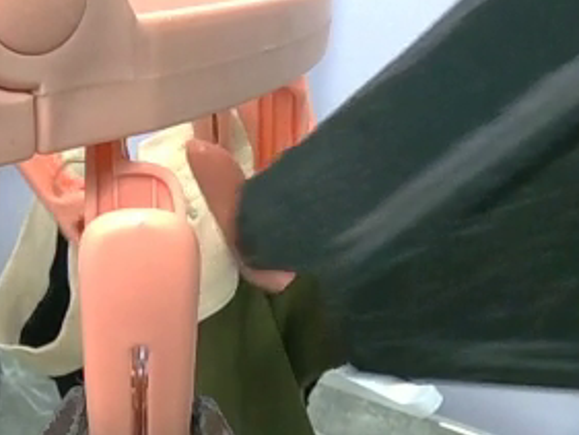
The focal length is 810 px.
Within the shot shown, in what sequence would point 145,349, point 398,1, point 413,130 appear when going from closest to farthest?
point 145,349
point 413,130
point 398,1

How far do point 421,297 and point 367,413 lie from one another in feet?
1.852

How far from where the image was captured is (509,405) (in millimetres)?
646

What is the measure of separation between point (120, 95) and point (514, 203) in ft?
0.175

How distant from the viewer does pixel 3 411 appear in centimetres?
58.8

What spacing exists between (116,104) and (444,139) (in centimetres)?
5.1

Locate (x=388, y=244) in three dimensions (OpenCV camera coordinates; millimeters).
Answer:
(10, 3, 84)

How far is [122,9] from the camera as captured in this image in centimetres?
10.5

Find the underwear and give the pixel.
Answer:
(279, 415)

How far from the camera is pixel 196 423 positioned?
0.397 ft

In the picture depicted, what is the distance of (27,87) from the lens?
0.320 ft

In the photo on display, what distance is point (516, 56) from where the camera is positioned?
0.133m

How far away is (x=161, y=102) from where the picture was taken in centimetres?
11.5

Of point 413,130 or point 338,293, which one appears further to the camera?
point 413,130

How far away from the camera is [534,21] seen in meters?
0.134

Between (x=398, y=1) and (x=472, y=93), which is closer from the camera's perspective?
(x=472, y=93)

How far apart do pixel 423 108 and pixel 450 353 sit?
0.179 feet

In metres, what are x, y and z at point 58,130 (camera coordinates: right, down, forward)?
(-0.030, -0.011, 0.103)
